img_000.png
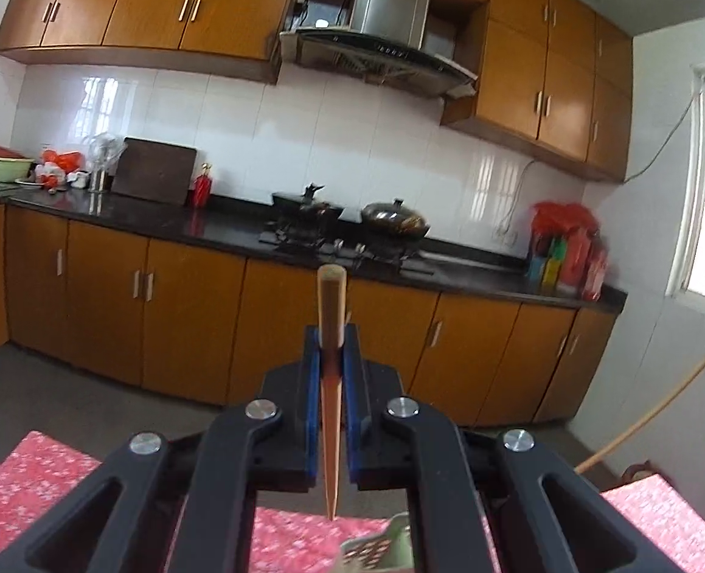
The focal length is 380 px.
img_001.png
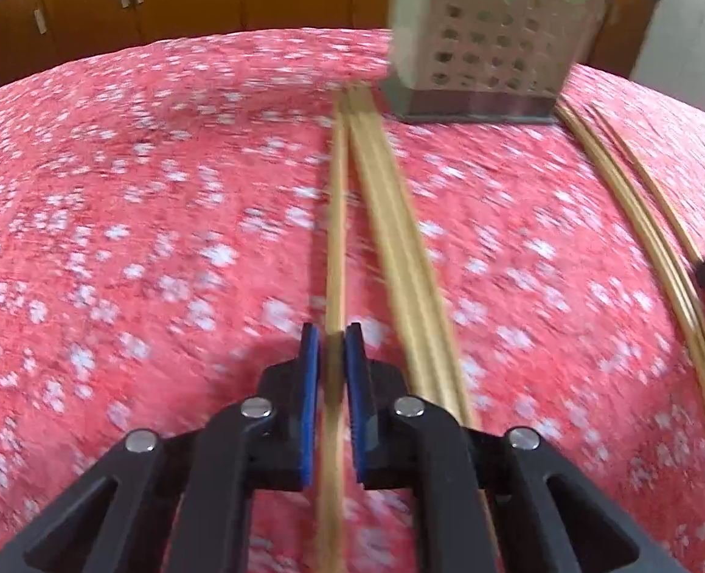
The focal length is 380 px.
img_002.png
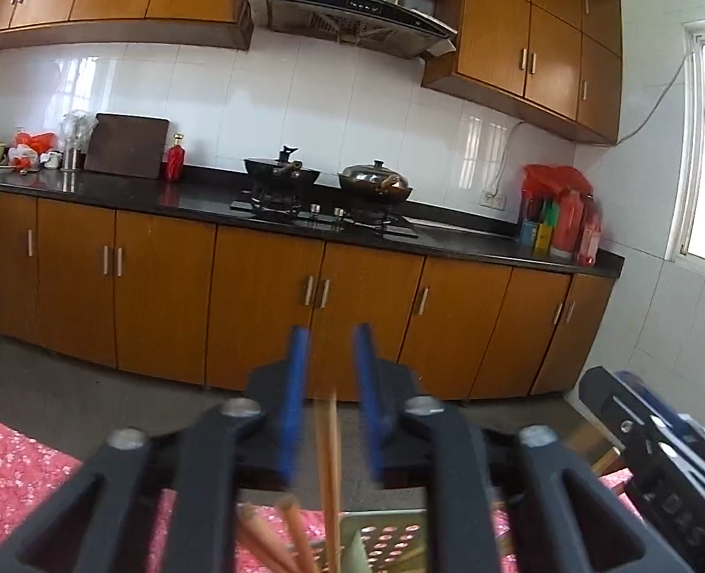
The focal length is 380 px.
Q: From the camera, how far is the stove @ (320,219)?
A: The depth is 1.39 m.
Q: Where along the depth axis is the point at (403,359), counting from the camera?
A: Approximately 1.53 m.
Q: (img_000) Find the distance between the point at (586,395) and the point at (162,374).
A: I get 2.25 m.
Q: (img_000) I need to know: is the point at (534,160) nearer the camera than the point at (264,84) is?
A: nope
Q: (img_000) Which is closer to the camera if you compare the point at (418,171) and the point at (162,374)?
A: Looks like the point at (162,374).
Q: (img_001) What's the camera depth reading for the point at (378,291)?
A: Around 0.15 m.
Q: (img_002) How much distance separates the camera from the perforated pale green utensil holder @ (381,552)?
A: Estimated at 0.25 m.
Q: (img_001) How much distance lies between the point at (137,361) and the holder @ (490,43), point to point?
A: roughly 0.24 m
